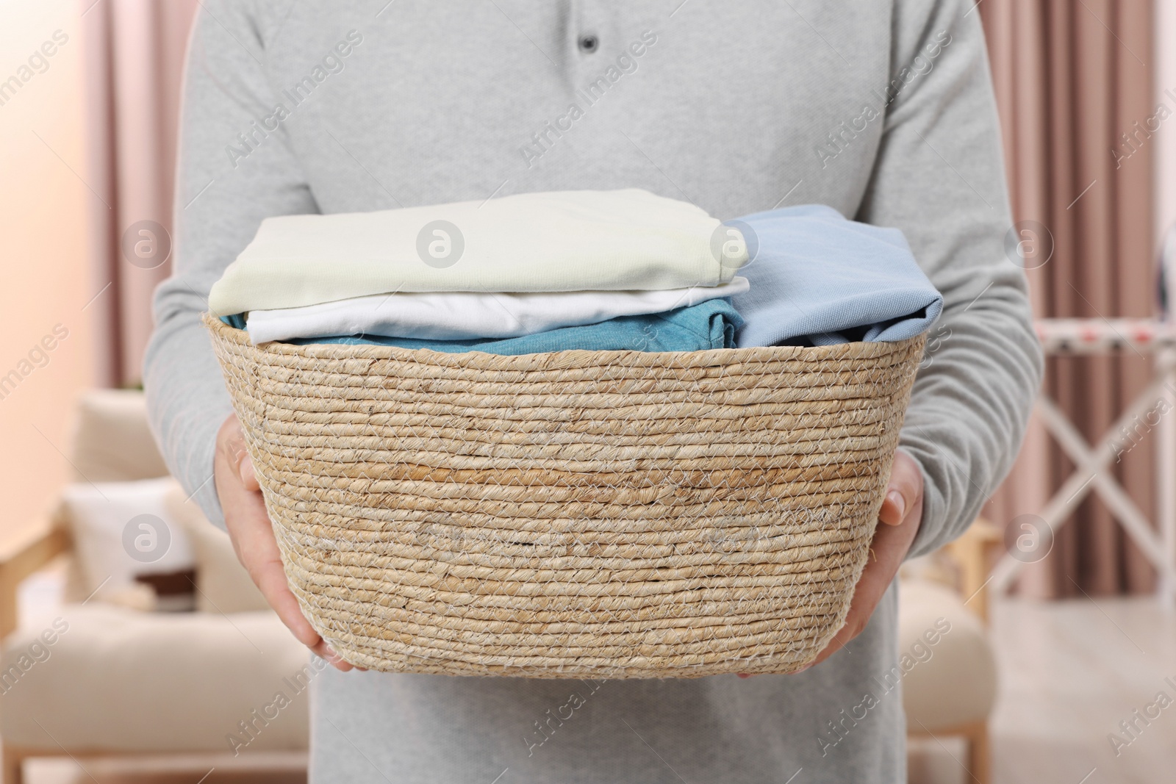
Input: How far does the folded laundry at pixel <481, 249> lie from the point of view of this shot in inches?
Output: I'd estimate 32.4 inches.
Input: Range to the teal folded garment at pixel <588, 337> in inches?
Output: Maybe 32.1 inches.
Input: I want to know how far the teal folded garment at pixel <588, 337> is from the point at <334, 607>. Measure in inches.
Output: The distance is about 8.6 inches.
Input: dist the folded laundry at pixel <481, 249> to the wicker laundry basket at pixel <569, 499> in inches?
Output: That's roughly 5.6 inches.
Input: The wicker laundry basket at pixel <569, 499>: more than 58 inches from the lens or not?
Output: no
